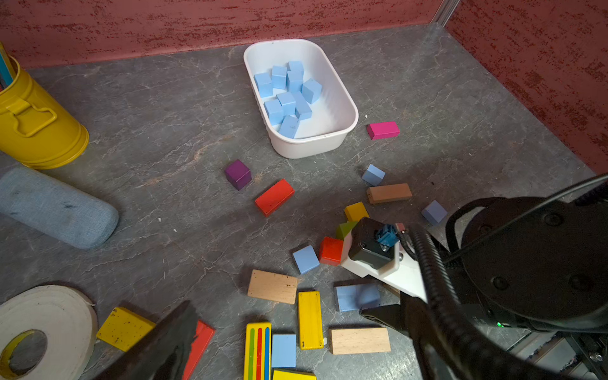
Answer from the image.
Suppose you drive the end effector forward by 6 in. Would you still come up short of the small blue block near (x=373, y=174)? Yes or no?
yes

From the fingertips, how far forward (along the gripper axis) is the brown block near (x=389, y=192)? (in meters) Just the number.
0.265

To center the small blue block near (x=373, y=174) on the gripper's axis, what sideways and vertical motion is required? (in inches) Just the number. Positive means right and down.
[4.9, 2.4]

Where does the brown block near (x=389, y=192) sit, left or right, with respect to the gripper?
right

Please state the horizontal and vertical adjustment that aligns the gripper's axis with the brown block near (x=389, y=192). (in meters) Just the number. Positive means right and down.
[0.153, 0.085]

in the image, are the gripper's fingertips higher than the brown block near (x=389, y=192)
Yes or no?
no

